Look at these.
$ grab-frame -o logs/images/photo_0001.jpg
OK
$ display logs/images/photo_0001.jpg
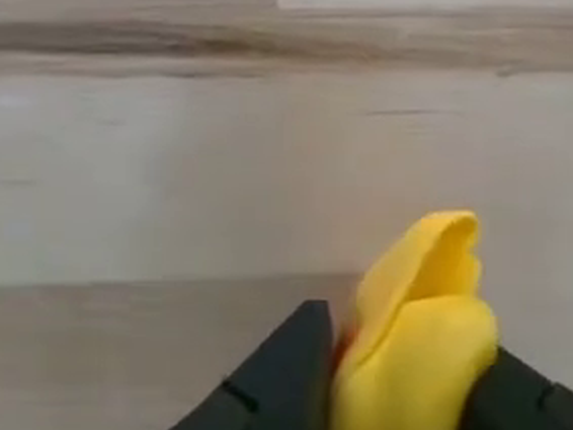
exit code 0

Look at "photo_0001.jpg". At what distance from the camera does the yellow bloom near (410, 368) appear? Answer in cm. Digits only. 8.0
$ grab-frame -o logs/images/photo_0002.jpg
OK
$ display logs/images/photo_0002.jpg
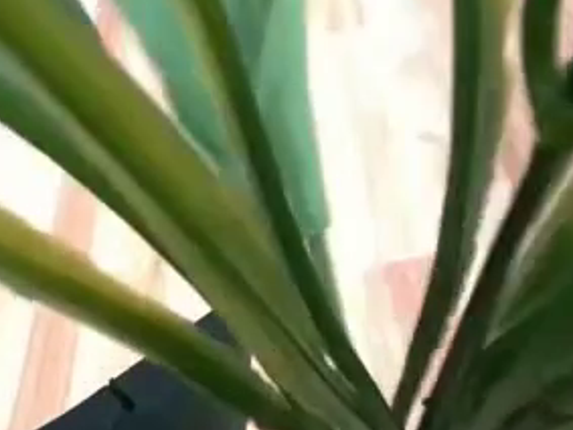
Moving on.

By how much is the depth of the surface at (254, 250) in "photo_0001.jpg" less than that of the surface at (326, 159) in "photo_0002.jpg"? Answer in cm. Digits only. 26.6
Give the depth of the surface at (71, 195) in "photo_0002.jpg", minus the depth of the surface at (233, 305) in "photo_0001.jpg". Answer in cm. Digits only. 28.4
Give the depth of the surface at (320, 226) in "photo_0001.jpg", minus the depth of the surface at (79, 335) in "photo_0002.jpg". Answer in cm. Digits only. -21.2
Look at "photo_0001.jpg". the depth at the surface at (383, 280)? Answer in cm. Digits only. 9.8
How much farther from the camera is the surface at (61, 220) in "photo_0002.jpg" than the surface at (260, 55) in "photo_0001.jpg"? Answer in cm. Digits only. 28.0
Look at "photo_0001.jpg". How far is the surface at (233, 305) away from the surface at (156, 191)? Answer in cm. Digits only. 2.3
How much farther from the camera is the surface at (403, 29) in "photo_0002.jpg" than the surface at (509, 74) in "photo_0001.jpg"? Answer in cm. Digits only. 34.8
